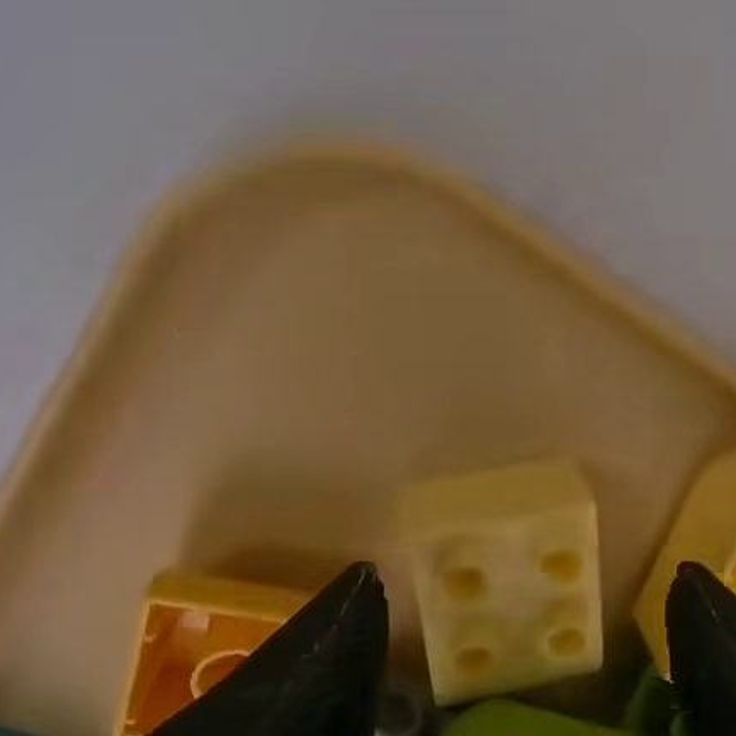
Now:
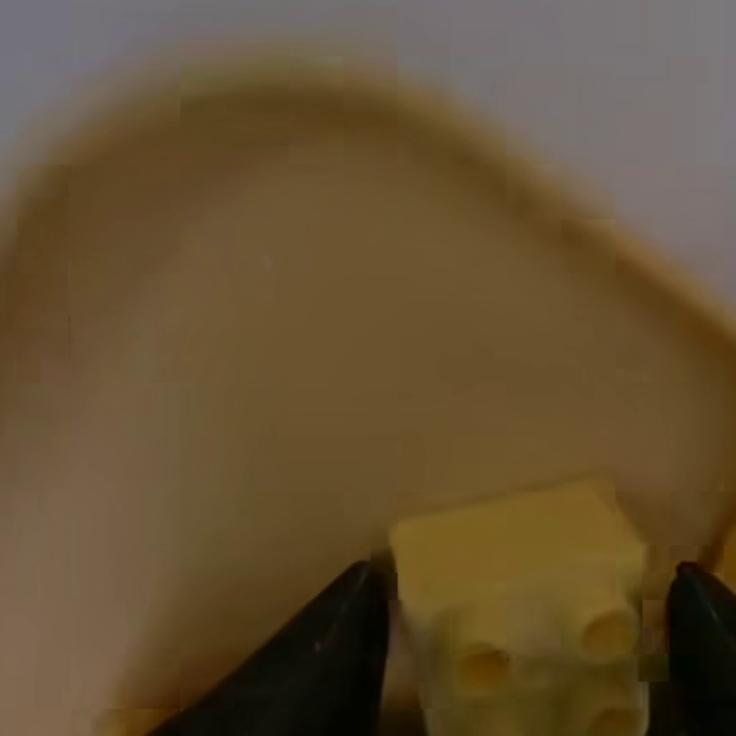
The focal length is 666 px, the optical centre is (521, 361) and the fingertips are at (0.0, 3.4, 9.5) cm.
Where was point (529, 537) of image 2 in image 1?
[505, 492]
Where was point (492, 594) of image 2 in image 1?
[472, 530]
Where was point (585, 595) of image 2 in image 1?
[549, 539]
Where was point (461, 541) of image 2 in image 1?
[454, 493]
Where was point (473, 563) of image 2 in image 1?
[461, 508]
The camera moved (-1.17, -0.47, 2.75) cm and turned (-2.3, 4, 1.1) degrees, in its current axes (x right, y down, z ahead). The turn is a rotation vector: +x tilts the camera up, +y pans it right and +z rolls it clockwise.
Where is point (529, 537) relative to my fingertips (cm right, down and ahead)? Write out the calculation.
Match in image 1: (505, 492)
Lens distortion: small
Without the rotation = (505, 492) rotated by (2.3, -4, -1.1) degrees = (461, 466)
Shift in y = 466 - 537 = -71 px
Pixels from centre = 466 - 361 = 105 px
Depth = (focal length * move down - pixels from centre * move ahead) / shift = (666 * (-0.47) - 105 * 2.75) / (-71) = (-313.02 - 288.75) / (-71) = -601.77 / (-71) = 8.5 cm
Right of the camera = (x - centre x) * depth / focal length = (529 - 521) * 8.5 / 666 = 0.1 cm
Down from the camera = (y - centre y) * depth / focal length = (537 - 361) * 8.5 / 666 = 2.2 cm
Offset = (right, down, depth) - fingertips = (0.1, 2.2, 8.5) - (0.0, 3.4, 9.5) = (0.1, -1.2, -1.0) cm
Would the fingertips close on that exact spot? maybe
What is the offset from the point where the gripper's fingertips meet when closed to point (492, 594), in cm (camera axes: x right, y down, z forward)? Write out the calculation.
Match in image 1: (472, 530)
Lens distortion: small
Without the rotation = (472, 530) rotated by (2.3, -4, -1.1) degrees = (429, 504)
Shift in y = 504 - 594 = -90 px
Pixels from centre = 504 - 361 = 143 px
Depth = (focal length * move down - pixels from centre * move ahead) / shift = (666 * (-0.47) - 143 * 2.75) / (-90) = (-313.02 - 393.25) / (-90) = -706.27 / (-90) = 7.8 cm
Right of the camera = (x - centre x) * depth / focal length = (492 - 521) * 7.8 / 666 = -0.3 cm
Down from the camera = (y - centre y) * depth / focal length = (594 - 361) * 7.8 / 666 = 2.7 cm
Offset = (right, down, depth) - fingertips = (-0.3, 2.7, 7.8) - (0.0, 3.4, 9.5) = (-0.3, -0.7, -1.7) cm
Would the fingertips close on that exact spot? maybe
